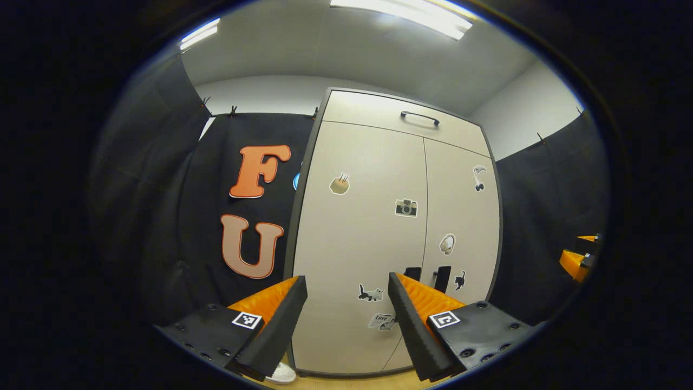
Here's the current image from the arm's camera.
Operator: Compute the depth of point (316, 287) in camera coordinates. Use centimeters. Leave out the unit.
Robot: 28.5
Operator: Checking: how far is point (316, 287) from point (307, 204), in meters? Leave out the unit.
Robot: 0.187
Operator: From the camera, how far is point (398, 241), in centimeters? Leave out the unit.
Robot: 31.9
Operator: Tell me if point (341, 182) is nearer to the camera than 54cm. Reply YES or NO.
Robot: YES
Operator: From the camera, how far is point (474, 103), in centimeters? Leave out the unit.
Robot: 145.4
